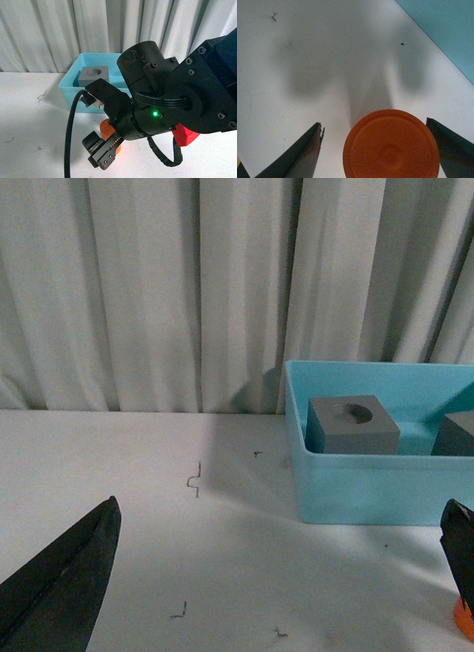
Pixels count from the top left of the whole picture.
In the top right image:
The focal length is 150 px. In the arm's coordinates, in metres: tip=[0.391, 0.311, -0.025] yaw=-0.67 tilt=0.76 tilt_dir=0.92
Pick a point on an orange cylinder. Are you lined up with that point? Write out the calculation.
Orange cylinder: pixel (390, 148)
Going straight down, the gripper lands at: (367, 123)
Offset right in the picture ≈ 0.009 m
Offset up in the picture ≈ -0.012 m
Picture right, in the arm's axes = (cos(yaw), sin(yaw)) = (cos(-0.67), sin(-0.67)) = (0.784, -0.621)
Picture up, in the arm's axes = (-sin(yaw), cos(yaw)) = (0.621, 0.784)
Move = offset right · picture right + offset up · picture up = 0.009 · (0.784, -0.621) + (-0.012) · (0.621, 0.784) = (0.000, -0.015) m
Goal = tip + move = (0.391, 0.311) + (0.000, -0.015) = (0.391, 0.296) m
Distance to move = √(0.000² + (-0.015)²) = 0.015 m
Lined up (within 0.02 m)? 0.015 < 0.02, so yes
